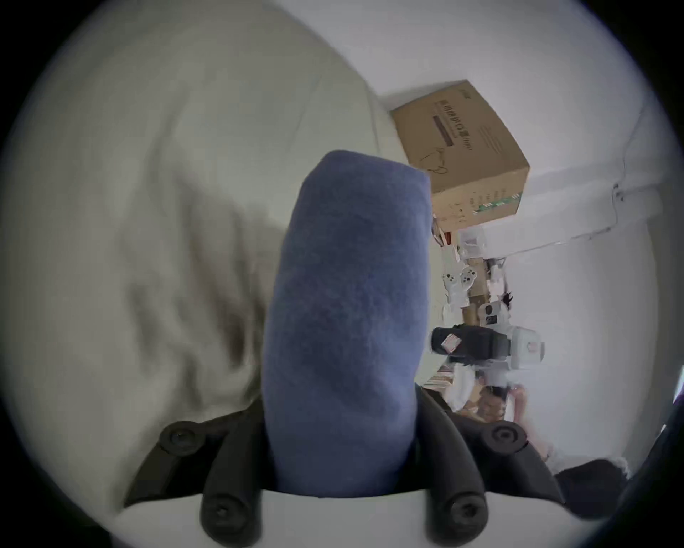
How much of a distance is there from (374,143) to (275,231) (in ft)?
1.331

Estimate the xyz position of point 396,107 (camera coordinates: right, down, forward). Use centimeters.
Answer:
(29.4, -90.9, 83.0)

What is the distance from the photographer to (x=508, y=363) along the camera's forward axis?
7.84 inches

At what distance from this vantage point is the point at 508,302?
85.02 inches

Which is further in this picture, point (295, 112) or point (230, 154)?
point (295, 112)

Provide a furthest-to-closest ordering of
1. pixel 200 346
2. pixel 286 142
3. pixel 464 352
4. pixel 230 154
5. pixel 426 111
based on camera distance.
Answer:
pixel 426 111, pixel 464 352, pixel 286 142, pixel 230 154, pixel 200 346

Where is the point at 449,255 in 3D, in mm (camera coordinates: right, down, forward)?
(476, -88, 825)

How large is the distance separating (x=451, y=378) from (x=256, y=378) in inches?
37.13

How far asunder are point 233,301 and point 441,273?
2.449 feet

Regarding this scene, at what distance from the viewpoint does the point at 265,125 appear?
6.27 inches

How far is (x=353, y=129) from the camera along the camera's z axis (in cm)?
33.5

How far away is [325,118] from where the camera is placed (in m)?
0.258

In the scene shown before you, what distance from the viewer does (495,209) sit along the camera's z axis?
83.2 cm

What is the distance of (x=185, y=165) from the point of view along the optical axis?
0.317 feet

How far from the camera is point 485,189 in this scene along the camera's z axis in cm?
66.3

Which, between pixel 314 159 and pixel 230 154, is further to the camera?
pixel 314 159

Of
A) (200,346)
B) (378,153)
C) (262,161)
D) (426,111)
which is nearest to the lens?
(200,346)

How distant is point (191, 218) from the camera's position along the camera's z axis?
0.332 feet

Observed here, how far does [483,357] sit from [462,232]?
1.322m

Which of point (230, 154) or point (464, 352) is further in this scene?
point (464, 352)

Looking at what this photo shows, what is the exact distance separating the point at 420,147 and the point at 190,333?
1.006 meters

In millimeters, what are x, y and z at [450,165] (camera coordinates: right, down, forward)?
(441, -447, 676)

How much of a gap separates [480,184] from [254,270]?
2.824 ft
